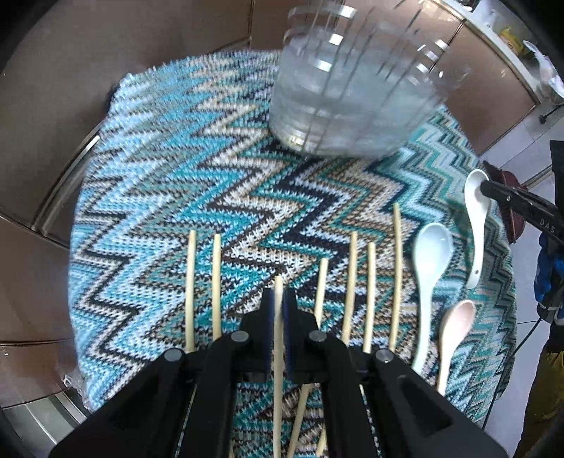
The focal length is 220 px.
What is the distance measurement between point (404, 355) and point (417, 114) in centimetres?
20.0

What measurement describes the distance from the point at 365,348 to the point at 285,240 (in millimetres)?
104

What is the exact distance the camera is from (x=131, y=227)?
14.1cm

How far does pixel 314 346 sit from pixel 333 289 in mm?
80

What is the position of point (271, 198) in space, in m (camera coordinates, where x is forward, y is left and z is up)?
(0.164, 0.006, 0.030)

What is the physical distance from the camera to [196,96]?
0.188 meters

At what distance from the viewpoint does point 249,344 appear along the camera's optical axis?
0.250 ft

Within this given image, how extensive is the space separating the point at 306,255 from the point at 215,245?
6.6 centimetres

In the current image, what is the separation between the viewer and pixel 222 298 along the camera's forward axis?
5.50 inches

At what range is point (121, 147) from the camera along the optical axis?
0.524 feet

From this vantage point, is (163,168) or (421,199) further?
(421,199)

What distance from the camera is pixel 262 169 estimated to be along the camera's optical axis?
0.560 feet

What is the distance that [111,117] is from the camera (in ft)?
0.556

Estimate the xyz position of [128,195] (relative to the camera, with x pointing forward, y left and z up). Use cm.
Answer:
(14.9, 12.8, 3.6)

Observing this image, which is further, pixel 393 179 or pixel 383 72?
pixel 393 179

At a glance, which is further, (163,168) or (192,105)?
(192,105)

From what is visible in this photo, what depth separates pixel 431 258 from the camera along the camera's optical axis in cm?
15.8

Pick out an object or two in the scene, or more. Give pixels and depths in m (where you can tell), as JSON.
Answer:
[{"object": "zigzag cloth", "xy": [176, 197], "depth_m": 0.154}, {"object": "clear utensil holder", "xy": [349, 102]}, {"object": "wooden chopstick", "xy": [278, 337]}, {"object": "pink spoon", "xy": [453, 331], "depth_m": 0.140}, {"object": "pale blue spoon", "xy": [428, 267], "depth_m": 0.157}]
